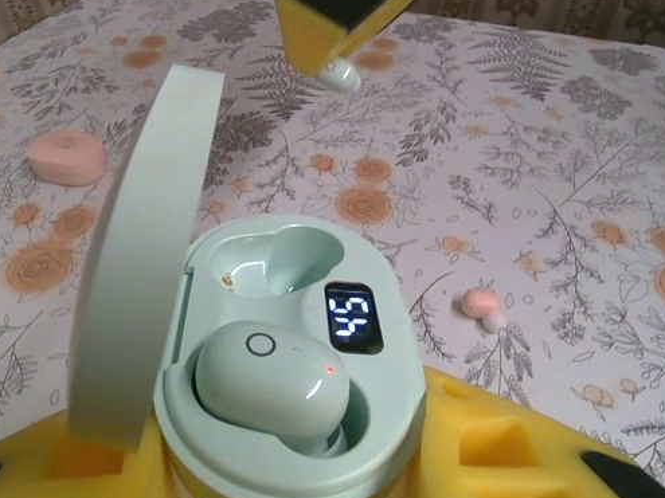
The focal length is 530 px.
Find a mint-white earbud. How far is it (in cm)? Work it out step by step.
Pixel: (269, 380)
Edges: (200, 351), (344, 411)
Span in pixels = sqrt((344 - 200)^2 + (411 - 351)^2) = 156 px
Actual span: about 2.1 cm
Distance = focal length * actual span / span in pixels = 530 * 2.1 / 156 = 7.1 cm
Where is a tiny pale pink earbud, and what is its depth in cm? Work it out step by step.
Pixel: (481, 304)
Edges: (465, 293), (505, 321)
Span in pixels = sqrt((505 - 465)^2 + (321 - 293)^2) = 49 px
Actual span: about 2.6 cm
Distance = focal length * actual span / span in pixels = 530 * 2.6 / 49 = 28.1 cm
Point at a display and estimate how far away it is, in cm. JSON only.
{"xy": [352, 317], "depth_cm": 8.4}
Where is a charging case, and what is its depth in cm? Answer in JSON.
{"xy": [153, 297], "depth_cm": 5.4}
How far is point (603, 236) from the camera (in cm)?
34.2
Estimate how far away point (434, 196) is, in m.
0.38
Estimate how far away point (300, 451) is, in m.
0.07
